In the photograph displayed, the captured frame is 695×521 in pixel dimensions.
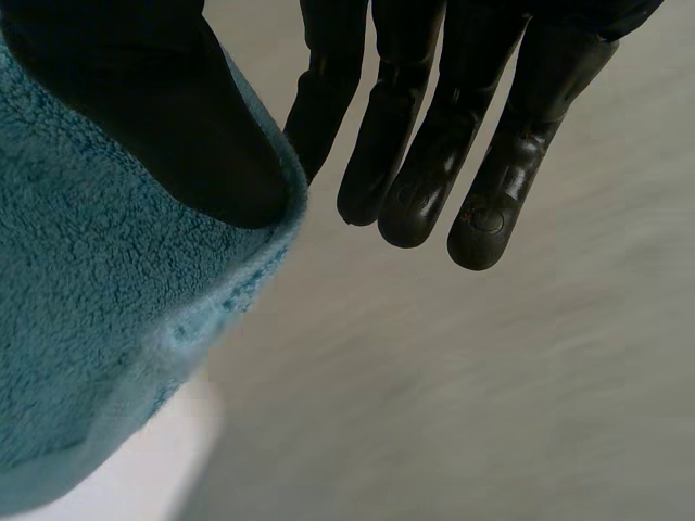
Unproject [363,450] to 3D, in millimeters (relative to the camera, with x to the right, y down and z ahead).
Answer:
(29, 283, 623)

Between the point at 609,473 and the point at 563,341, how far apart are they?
0.184m

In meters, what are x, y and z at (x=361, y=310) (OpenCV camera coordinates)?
(0.025, 0.077, 0.610)

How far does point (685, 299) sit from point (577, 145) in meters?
0.229

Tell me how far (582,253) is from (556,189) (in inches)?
3.48

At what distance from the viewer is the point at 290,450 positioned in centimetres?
64.5

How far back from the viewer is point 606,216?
531mm

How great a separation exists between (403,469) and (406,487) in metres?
0.030

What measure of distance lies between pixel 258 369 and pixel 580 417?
450 mm

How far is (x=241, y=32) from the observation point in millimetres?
538

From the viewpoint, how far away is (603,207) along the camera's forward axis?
20.89 inches

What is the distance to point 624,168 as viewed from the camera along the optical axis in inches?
20.50

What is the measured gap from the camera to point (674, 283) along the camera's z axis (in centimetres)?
51.9

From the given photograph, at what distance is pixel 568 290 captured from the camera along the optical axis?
1.800ft

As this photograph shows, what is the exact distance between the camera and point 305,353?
0.632 metres

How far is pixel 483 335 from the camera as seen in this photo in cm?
57.3

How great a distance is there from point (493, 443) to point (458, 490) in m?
0.088

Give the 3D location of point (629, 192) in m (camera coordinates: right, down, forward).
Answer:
(0.354, -0.080, 0.525)
